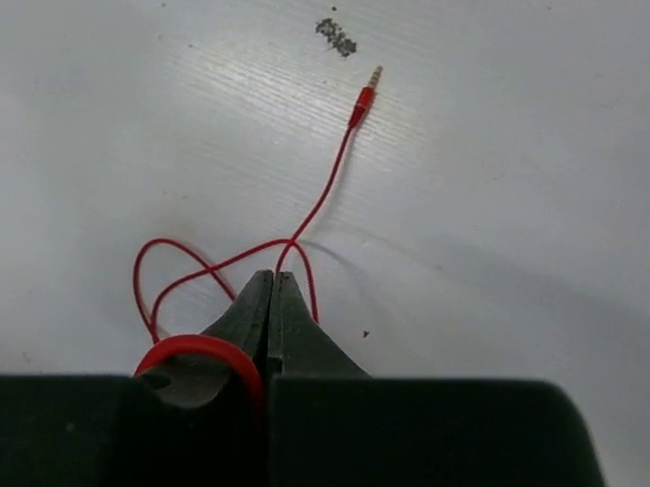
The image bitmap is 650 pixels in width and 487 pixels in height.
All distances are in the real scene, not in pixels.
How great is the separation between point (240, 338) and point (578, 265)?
25.1 cm

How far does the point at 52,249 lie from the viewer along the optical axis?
389 millimetres

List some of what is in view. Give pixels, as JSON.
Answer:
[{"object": "cable", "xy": [331, 182]}]

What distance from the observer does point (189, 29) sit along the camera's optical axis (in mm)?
334

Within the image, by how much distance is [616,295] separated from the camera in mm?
292

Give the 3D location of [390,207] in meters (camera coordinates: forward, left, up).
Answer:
(0.317, -0.038, 0.021)

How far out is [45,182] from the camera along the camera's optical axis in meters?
0.382

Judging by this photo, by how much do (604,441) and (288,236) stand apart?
21.1cm

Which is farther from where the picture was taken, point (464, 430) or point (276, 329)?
point (276, 329)

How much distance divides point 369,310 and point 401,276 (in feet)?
0.097

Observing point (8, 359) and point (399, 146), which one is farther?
point (8, 359)

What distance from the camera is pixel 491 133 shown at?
296 mm

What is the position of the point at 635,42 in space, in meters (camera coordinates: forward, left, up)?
(0.271, -0.157, 0.101)

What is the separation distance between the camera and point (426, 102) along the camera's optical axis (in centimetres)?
30.2

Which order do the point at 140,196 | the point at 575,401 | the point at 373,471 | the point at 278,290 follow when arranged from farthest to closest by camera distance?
1. the point at 140,196
2. the point at 575,401
3. the point at 278,290
4. the point at 373,471

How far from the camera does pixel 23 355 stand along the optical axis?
1.353 ft

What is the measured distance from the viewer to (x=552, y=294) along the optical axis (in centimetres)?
30.0

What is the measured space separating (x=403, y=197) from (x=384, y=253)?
35 millimetres
